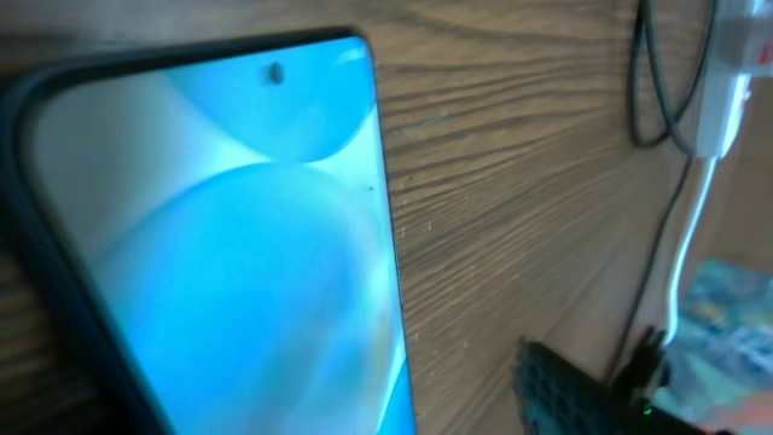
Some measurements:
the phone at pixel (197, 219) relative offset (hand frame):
Left: 0.034 m, up: 0.041 m, back: 0.007 m
